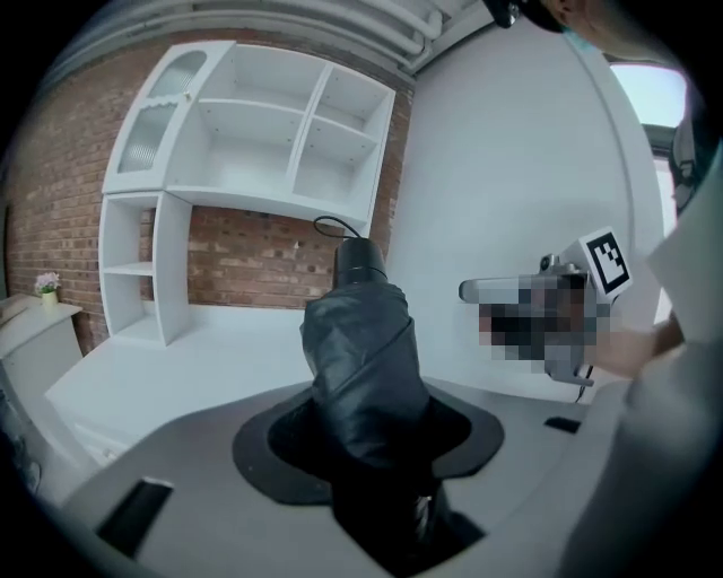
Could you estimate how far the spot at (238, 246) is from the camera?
67.7 cm, roughly.
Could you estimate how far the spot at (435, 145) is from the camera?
70.3 cm, roughly.
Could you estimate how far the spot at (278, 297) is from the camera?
82.0 cm, roughly.
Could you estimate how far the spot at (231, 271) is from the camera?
68.5 cm, roughly.
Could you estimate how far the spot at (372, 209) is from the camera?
59.8 cm, roughly.
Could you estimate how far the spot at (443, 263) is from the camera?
69.1 cm, roughly.
